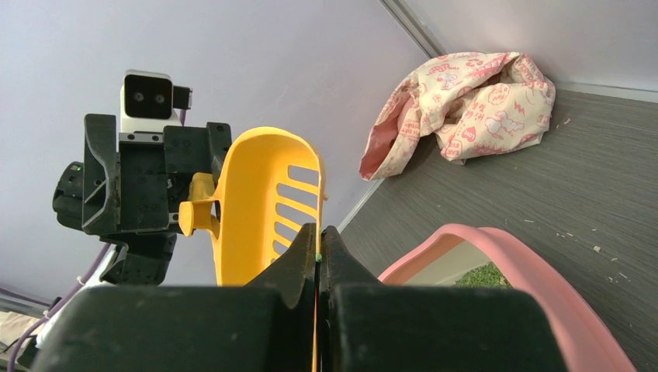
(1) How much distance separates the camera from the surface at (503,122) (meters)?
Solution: Looks like 0.535 m.
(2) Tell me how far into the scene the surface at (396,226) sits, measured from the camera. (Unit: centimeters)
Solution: Its depth is about 70.0 cm.
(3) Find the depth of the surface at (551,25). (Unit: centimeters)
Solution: 49.6 cm, roughly.
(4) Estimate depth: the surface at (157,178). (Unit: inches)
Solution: About 11.4 in.
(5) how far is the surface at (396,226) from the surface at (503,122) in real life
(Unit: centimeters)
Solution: It's about 28.5 cm.
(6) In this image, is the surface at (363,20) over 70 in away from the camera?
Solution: no
